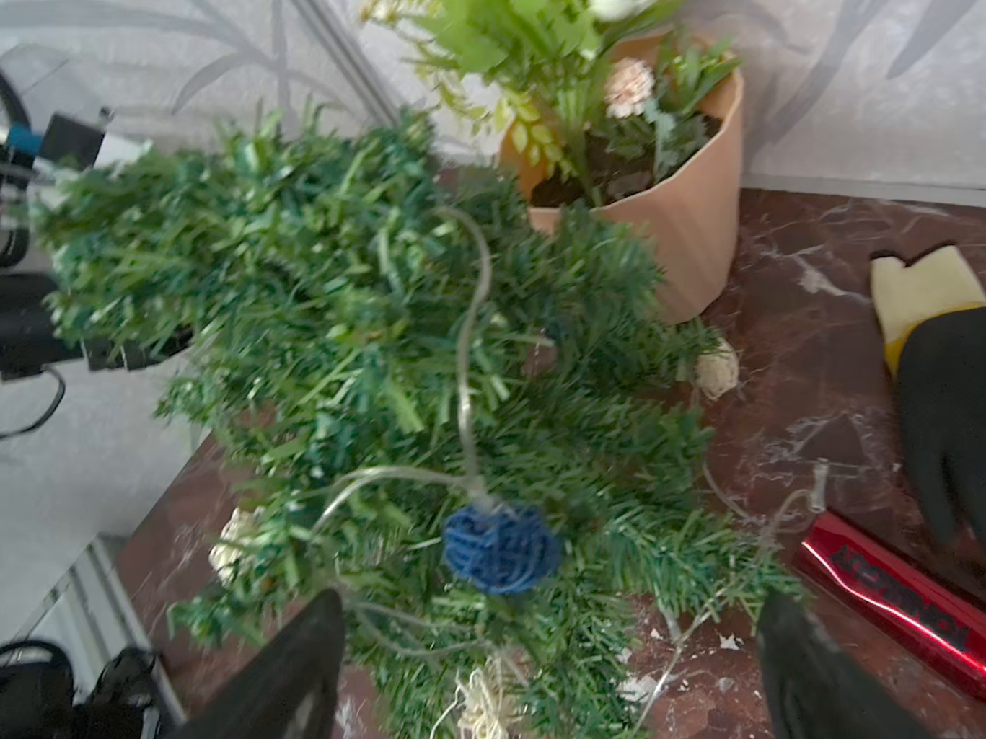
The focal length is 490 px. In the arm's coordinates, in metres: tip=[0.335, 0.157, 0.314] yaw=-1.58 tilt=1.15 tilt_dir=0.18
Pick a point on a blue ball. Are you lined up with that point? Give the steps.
Blue ball: pixel (502, 547)
Where the gripper would land if it went straight down: (731, 696)
Gap right in the picture ≈ -0.020 m
Gap up in the picture ≈ 0.018 m
Picture right, in the arm's axes = (cos(yaw), sin(yaw)) = (cos(-1.58), sin(-1.58)) = (-0.009, -1.000)
Picture up, in the arm's axes = (-sin(yaw), cos(yaw)) = (1.000, -0.009)
Move = gap right × picture right + gap up × picture up = -0.020 × (-0.009, -1.000) + 0.018 × (1.000, -0.009) = (0.018, 0.020) m
New position = tip + move = (0.335, 0.157) + (0.018, 0.020) = (0.353, 0.177) m
Distance to move = √(0.018² + 0.020²) = 0.027 m
Lined up (within 0.02 m)? 0.027 ≥ 0.02, so no
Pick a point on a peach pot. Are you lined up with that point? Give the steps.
Peach pot: pixel (685, 210)
Where the gripper would land if it went straight down: (731, 696)
Gap right in the picture ≈ 0.043 m (measured parallel to the ground, though from here the point appears left of the landing spot)
Gap up in the picture ≈ 0.259 m
Picture right, in the arm's axes = (cos(yaw), sin(yaw)) = (cos(-1.58), sin(-1.58)) = (-0.009, -1.000)
Picture up, in the arm's axes = (-sin(yaw), cos(yaw)) = (1.000, -0.009)
Move = gap right × picture right + gap up × picture up = 0.043 × (-0.009, -1.000) + 0.259 × (1.000, -0.009) = (0.259, -0.045) m
New position = tip + move = (0.335, 0.157) + (0.259, -0.045) = (0.594, 0.112) m
Distance to move = √(0.259² + (-0.045)²) = 0.263 m
Lined up (within 0.02 m)? 0.263 ≥ 0.02, so no
